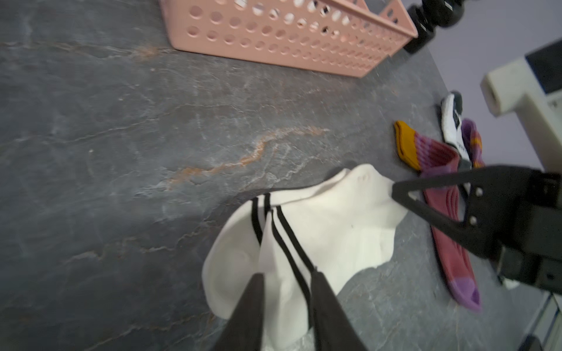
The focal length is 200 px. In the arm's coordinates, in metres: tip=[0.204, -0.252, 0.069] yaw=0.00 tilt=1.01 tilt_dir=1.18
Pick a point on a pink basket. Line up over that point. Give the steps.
Pink basket: pixel (326, 35)
Where the gripper would land: (242, 280)
Offset right in the picture: about 0.048 m
Offset up in the picture: about 0.208 m
Picture right, in the arm's axes = (cos(yaw), sin(yaw)) = (cos(0.00), sin(0.00)) = (1.000, 0.000)
Picture up, in the arm's axes = (-sin(yaw), cos(yaw)) = (0.000, 1.000)
Move = offset right * picture right + offset up * picture up = 0.048 * (1.000, 0.000) + 0.208 * (0.000, 1.000) = (0.048, 0.208) m
Goal = tip + move = (0.204, -0.252) + (0.048, 0.208) = (0.252, -0.044) m
Distance to move = sqrt(0.048^2 + 0.208^2) = 0.213 m
Lined up before moving (within 0.02 m)? 0.213 >= 0.02, so no
